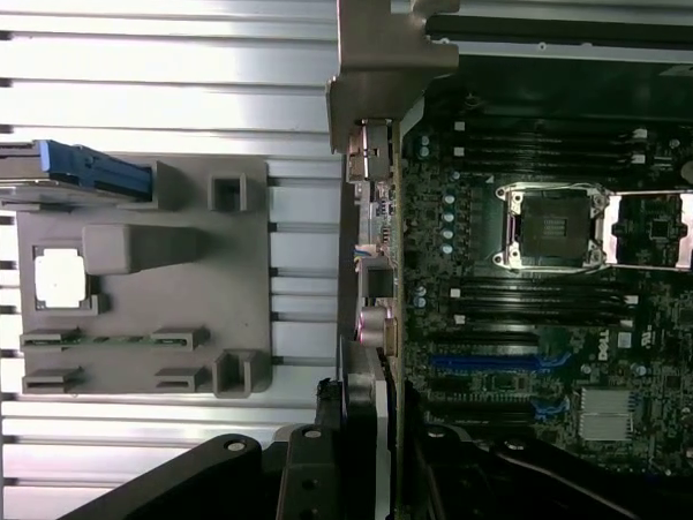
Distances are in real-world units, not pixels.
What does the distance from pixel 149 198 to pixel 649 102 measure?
0.384m

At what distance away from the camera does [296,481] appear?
0.282 ft

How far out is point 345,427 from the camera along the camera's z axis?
12.1 centimetres

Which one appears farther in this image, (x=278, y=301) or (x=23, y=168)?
(x=278, y=301)

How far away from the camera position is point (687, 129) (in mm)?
376

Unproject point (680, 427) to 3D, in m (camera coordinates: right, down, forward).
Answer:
(0.293, 0.147, 0.392)

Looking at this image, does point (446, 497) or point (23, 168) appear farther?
point (23, 168)

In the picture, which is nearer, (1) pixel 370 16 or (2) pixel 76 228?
(1) pixel 370 16

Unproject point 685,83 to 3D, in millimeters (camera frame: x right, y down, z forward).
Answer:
(217, -113, 287)

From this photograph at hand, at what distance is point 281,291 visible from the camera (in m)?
0.404

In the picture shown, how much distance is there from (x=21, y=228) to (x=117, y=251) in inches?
8.13

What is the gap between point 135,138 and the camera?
39.6 centimetres

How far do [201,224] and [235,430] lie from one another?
0.189m

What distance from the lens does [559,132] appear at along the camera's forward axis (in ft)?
1.228

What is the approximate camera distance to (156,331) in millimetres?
389

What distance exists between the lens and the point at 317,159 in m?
0.396

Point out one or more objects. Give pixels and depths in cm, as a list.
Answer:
- gpu (371,326): 14.2 cm
- bracket (383,60): 10.0 cm

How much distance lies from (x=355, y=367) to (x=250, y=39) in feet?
1.147
